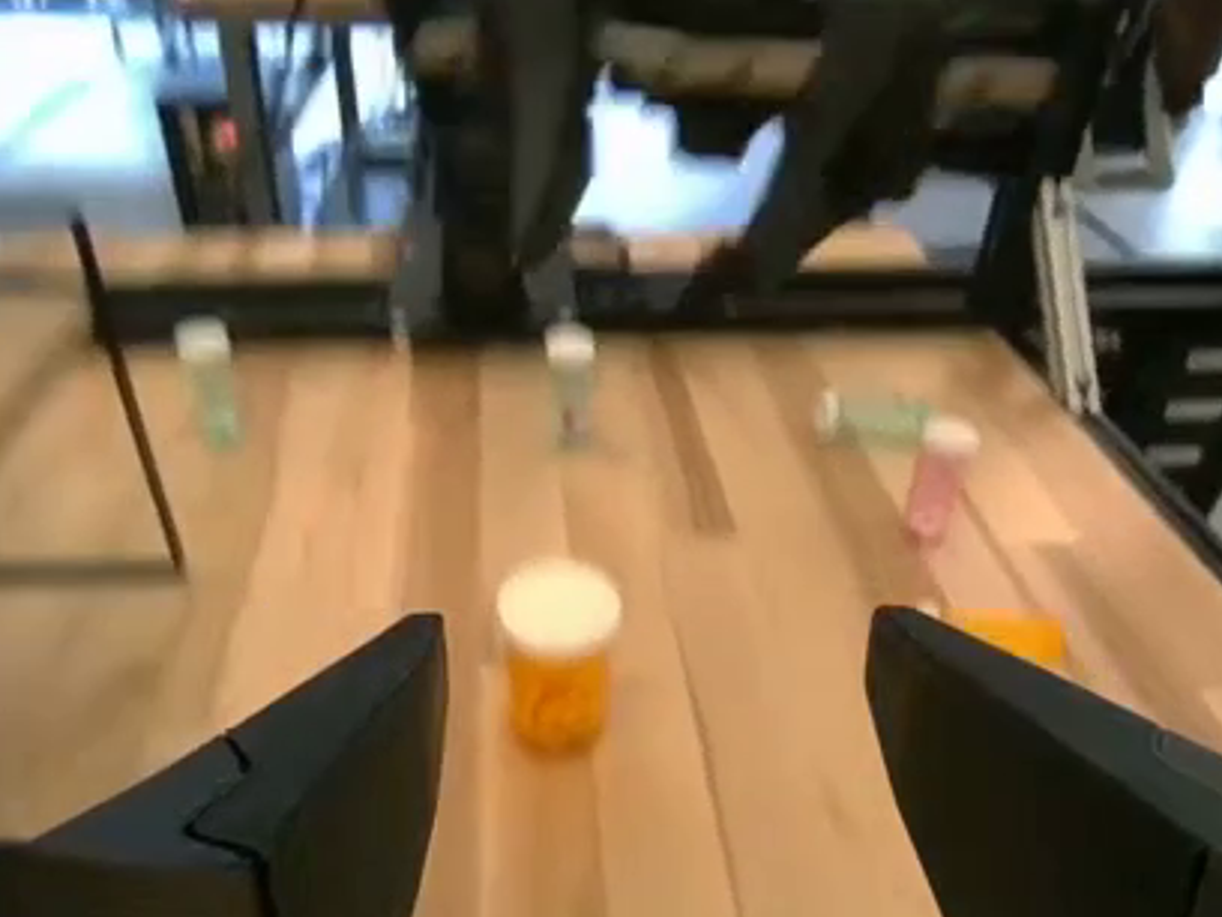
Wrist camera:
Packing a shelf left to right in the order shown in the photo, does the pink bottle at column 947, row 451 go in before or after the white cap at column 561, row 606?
after
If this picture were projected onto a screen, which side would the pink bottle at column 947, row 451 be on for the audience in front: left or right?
right
